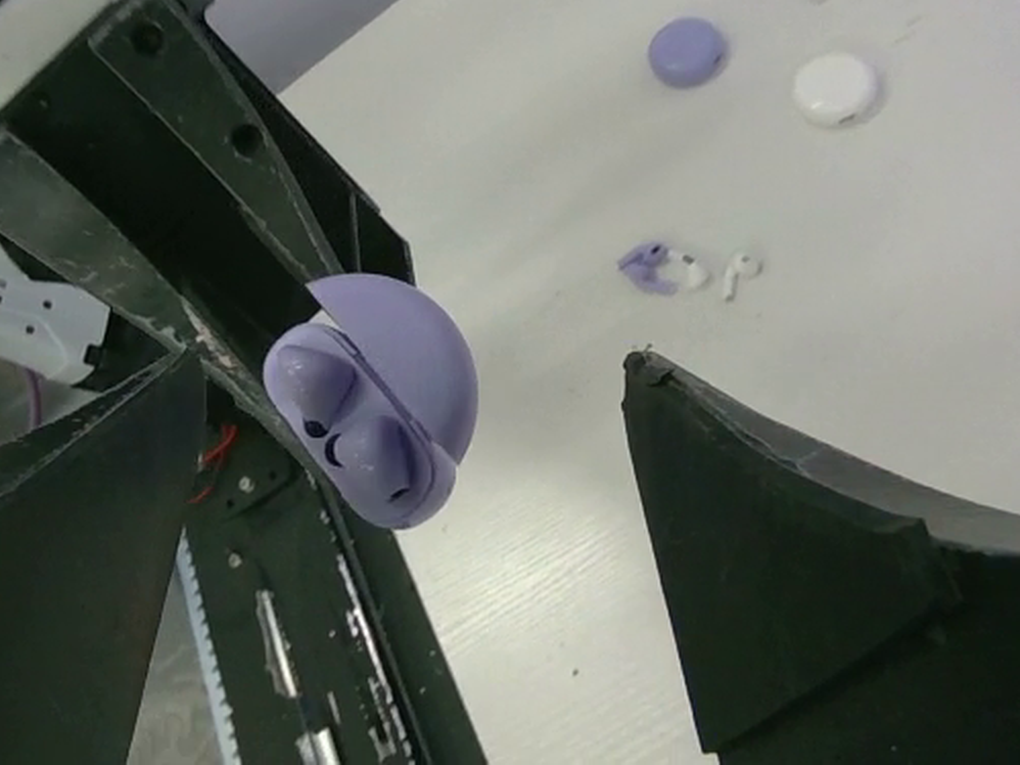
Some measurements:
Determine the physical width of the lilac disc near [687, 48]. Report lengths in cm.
5.1 cm
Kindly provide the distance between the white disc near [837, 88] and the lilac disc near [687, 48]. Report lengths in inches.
4.0 in
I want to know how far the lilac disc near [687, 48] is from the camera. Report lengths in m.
0.548 m
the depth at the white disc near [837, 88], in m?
0.492 m
